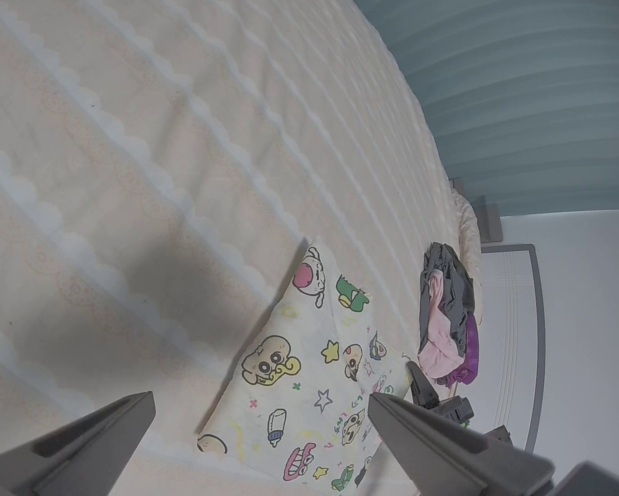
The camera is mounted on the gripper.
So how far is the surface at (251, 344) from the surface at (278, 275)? about 7.1 cm
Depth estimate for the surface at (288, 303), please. about 18.7 cm
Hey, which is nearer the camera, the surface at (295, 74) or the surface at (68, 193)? the surface at (68, 193)
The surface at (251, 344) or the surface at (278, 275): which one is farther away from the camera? the surface at (278, 275)
